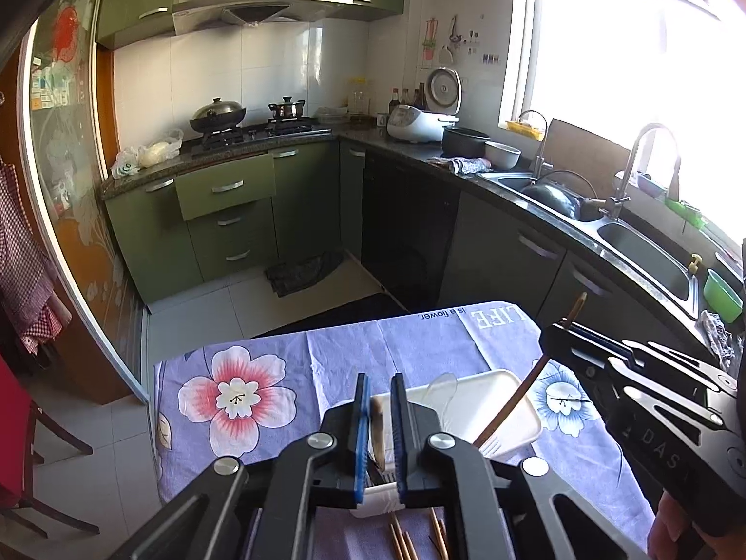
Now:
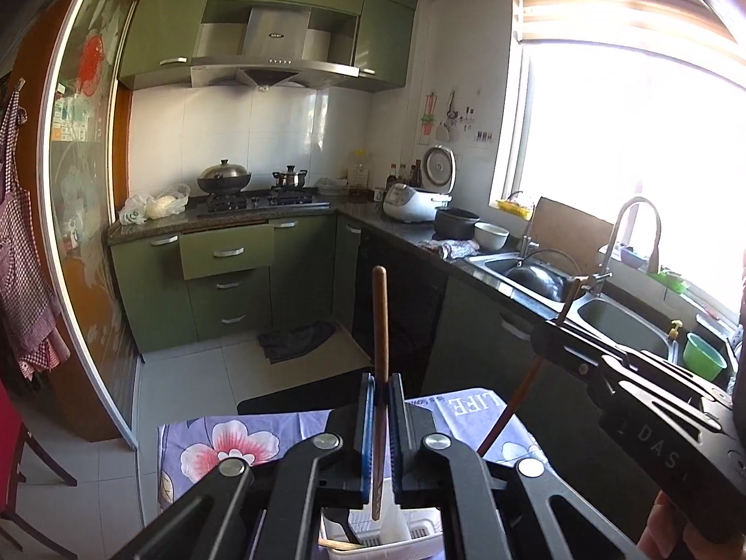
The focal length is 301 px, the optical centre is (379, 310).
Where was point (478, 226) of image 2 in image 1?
[488, 143]
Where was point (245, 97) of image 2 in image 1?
[234, 36]
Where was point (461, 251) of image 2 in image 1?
[473, 167]
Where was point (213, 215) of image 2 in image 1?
[208, 153]
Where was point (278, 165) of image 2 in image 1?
[274, 97]
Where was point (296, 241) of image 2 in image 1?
[297, 169]
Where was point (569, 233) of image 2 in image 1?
[584, 155]
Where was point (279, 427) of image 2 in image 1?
[285, 348]
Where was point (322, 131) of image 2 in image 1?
[318, 63]
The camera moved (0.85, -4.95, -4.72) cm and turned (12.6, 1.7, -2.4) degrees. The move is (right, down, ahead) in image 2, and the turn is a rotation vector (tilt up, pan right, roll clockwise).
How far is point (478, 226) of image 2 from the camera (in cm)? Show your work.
Same point in image 1: (488, 143)
Lens distortion: too large to triangulate
Estimated depth ≈ 116.4 cm
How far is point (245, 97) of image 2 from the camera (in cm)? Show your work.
Same point in image 1: (234, 36)
Lens distortion: too large to triangulate
Estimated depth ≈ 141.0 cm
